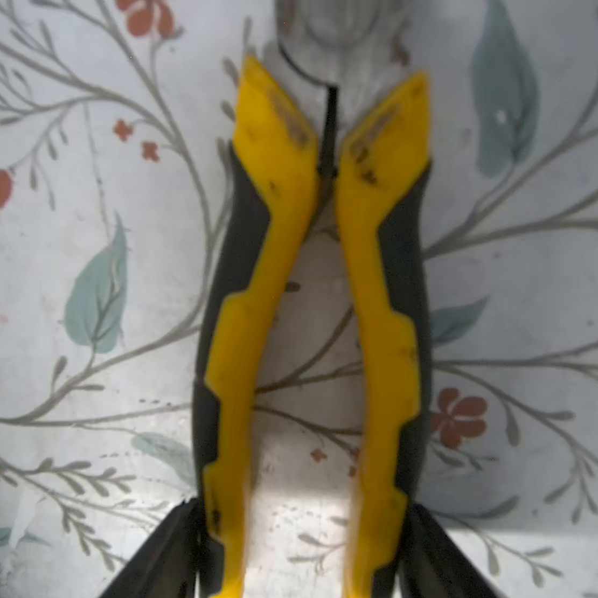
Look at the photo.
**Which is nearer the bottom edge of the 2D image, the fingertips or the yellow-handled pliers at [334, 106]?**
The fingertips.

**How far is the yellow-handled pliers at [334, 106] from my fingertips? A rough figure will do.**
4 inches.

